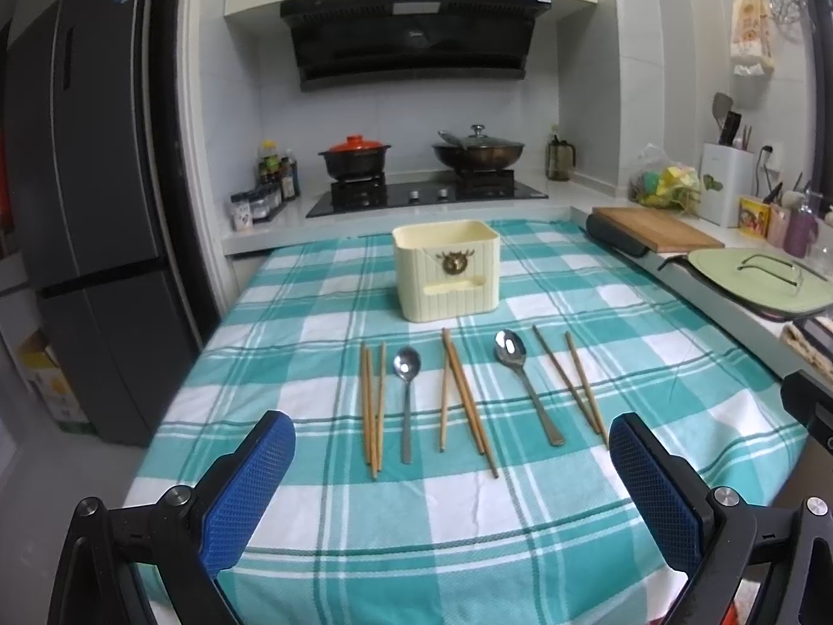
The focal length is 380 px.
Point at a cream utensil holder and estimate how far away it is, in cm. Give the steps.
Location: (447, 266)
Edge pixels: (396, 275), (498, 266)
Size in pixels = √((498 - 396)² + (275 - 266)²) = 102 px
Real size ≈ 15.9 cm
Depth = focal length × real size / size in pixels = 380 × 15.9 / 102 = 59.2 cm
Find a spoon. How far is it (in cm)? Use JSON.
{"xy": [508, 346], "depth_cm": 49.8}
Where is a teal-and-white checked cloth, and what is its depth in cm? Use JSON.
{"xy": [440, 560], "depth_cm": 25.2}
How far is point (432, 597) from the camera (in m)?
0.224
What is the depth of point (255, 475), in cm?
8.2
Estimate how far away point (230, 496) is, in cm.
6.8
